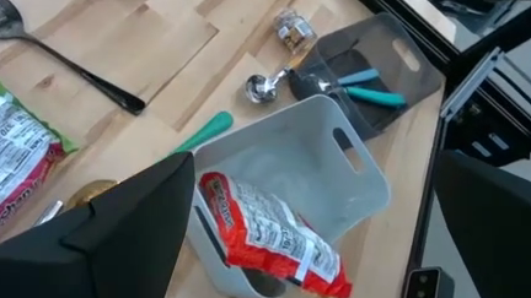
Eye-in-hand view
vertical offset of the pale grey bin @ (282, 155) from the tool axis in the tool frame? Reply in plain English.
The TCP, moving up or down in the tool frame to center on the pale grey bin @ (282, 155), needs to go 16.7 centimeters down.

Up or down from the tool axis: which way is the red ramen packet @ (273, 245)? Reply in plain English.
For pointing at the red ramen packet @ (273, 245), the required vertical shift in the gripper's frame is down.

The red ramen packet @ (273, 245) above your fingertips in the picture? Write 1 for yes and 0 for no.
0.

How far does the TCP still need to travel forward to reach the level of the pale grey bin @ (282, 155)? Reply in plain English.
Only counting the approach direction, the pale grey bin @ (282, 155) is forward of the fingertip plane by 31.8 centimeters.

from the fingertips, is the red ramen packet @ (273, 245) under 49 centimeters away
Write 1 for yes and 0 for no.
1

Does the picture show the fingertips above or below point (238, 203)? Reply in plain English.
In the picture, the fingertips are above point (238, 203).

